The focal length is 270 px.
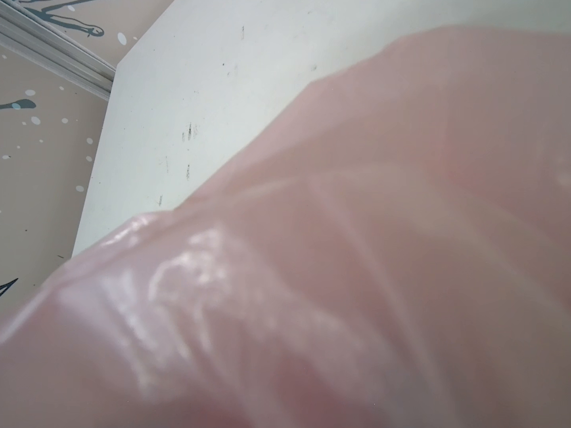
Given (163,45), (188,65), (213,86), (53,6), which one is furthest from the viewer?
(53,6)

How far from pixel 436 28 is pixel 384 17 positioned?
3.1 cm

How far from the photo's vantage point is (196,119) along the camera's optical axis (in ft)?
0.75

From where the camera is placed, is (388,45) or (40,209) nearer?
(388,45)

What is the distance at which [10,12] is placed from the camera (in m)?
0.35

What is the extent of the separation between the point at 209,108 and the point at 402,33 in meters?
0.15

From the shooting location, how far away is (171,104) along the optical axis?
266 mm

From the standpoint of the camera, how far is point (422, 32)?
119mm

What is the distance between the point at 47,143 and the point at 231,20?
35.3 centimetres

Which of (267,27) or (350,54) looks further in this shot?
(267,27)

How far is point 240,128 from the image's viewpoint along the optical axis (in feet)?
0.61

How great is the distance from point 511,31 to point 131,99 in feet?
1.26

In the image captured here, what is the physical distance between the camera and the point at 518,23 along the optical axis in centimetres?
9.8

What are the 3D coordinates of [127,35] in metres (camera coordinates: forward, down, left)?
(0.394, -0.257, 0.242)

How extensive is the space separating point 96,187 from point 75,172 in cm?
11.6

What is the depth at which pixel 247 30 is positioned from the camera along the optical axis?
0.694ft

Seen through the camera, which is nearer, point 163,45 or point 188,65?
point 188,65

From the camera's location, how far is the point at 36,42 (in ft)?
1.24

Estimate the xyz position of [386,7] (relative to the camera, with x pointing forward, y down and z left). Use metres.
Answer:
(0.136, -0.101, -0.053)

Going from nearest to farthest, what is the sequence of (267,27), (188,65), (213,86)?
(267,27) → (213,86) → (188,65)

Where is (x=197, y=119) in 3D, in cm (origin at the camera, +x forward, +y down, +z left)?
(22.6, -7.7, 7.6)

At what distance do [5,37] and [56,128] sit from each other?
0.408 feet

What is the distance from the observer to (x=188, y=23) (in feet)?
0.94
